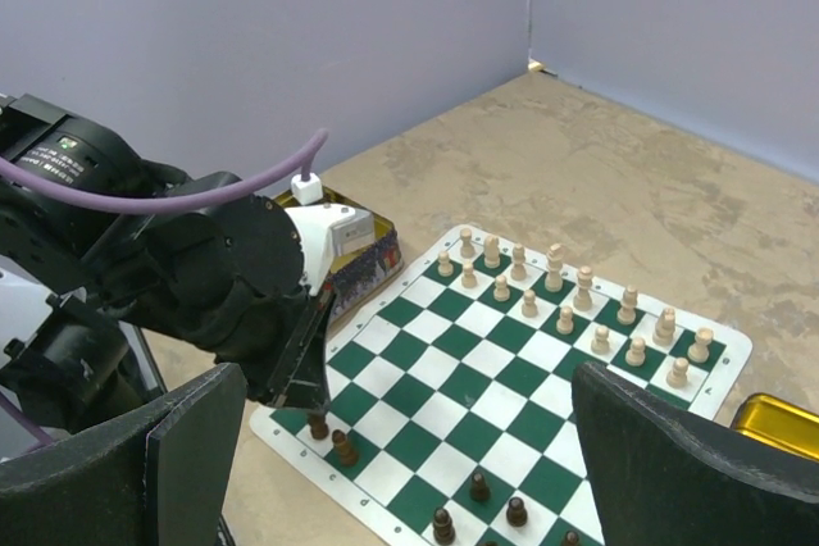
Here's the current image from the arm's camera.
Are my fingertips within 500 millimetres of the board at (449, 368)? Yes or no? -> yes
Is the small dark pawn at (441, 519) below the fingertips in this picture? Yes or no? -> Yes.
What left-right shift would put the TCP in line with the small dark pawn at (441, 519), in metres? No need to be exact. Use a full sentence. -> For the fingers to line up with the small dark pawn at (441, 519), the hand should shift 0.02 metres right.
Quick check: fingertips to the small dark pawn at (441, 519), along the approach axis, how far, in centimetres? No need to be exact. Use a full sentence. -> Ignoring sideways offset, the small dark pawn at (441, 519) is ahead of the fingertips along the approach axis by 5 centimetres.
